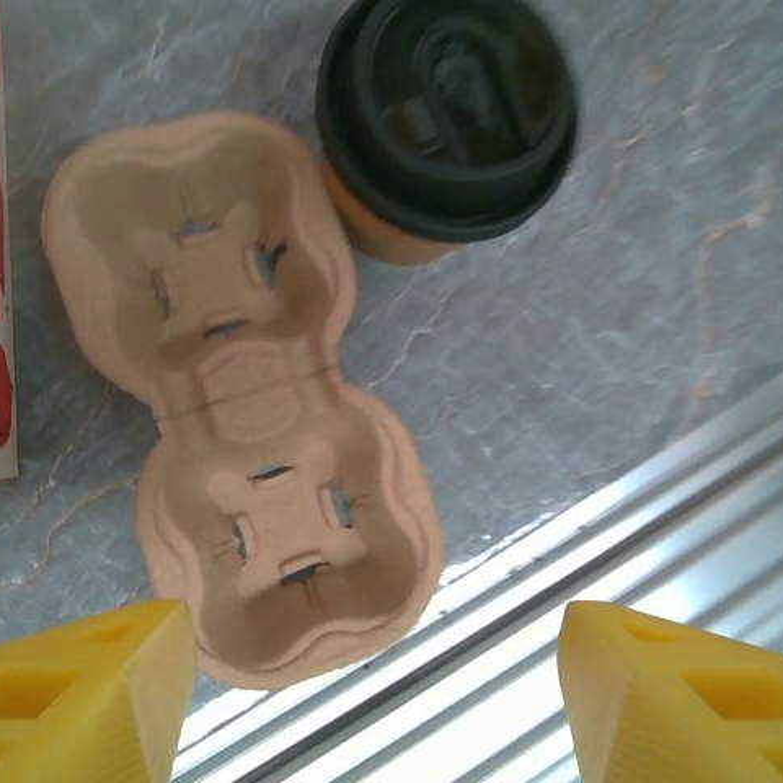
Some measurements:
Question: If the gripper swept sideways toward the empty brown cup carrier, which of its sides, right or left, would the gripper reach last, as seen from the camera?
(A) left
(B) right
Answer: A

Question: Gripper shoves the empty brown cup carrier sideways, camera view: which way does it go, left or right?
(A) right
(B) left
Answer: B

